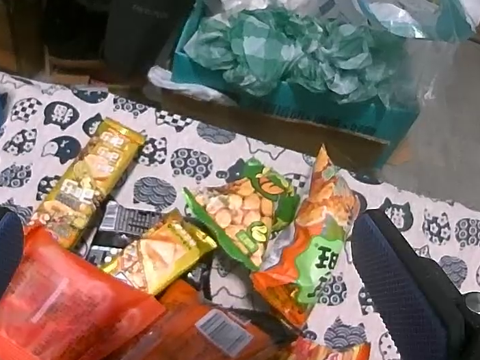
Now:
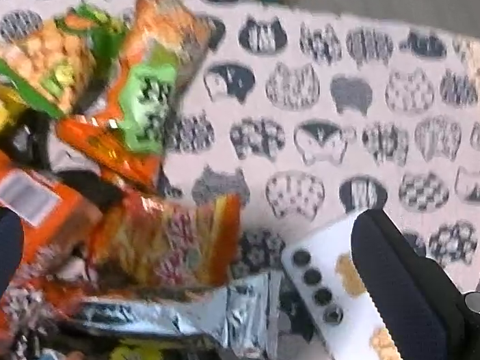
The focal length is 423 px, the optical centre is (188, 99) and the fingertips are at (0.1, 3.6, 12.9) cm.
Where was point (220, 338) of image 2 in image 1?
out of view
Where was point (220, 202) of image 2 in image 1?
[356, 349]
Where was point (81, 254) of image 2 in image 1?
out of view
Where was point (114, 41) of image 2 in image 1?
[290, 205]
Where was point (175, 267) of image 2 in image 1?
out of view
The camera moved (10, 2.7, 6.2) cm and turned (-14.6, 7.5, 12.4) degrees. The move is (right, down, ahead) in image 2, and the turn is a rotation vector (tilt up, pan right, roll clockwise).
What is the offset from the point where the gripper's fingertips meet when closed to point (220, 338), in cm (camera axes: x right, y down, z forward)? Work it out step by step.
In image 1: out of view, so can't triangulate
Estimated depth ≈ 19.0 cm
Right of the camera ≈ 1.6 cm
Down from the camera ≈ 12.2 cm
From the fingertips = (right, down, depth) − fingertips = (1.6, 12.2, 19.0) − (0.1, 3.6, 12.9) = (1.5, 8.6, 6.1) cm
If I closed now, would that point be between the fingertips? no
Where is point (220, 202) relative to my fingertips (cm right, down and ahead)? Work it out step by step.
In image 1: (356, 349)
Lens distortion: too large to triangulate
Estimated depth ≈ 24.6 cm
Right of the camera ≈ 1.9 cm
Down from the camera ≈ 6.2 cm
From the fingertips = (right, down, depth) − fingertips = (1.9, 6.2, 24.6) − (0.1, 3.6, 12.9) = (1.8, 2.6, 11.7) cm
If I closed now, would that point be between the fingertips? no
